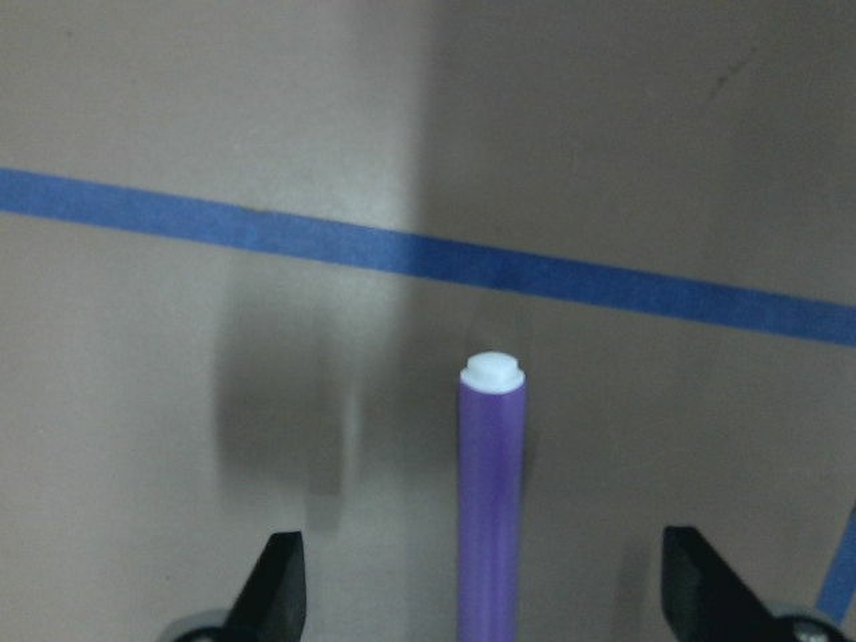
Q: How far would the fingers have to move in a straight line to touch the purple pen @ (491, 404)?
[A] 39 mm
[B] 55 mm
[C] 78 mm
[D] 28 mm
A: [A]
